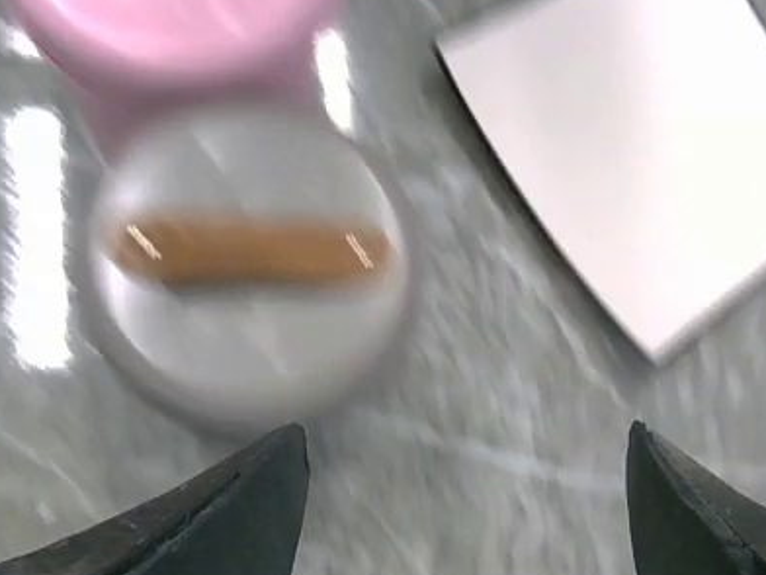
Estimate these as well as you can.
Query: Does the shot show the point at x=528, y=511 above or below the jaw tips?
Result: Below.
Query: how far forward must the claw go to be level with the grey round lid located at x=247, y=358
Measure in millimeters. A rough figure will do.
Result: ~62 mm.
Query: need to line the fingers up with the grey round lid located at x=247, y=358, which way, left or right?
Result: Left.
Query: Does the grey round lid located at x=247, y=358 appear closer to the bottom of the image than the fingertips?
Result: No.
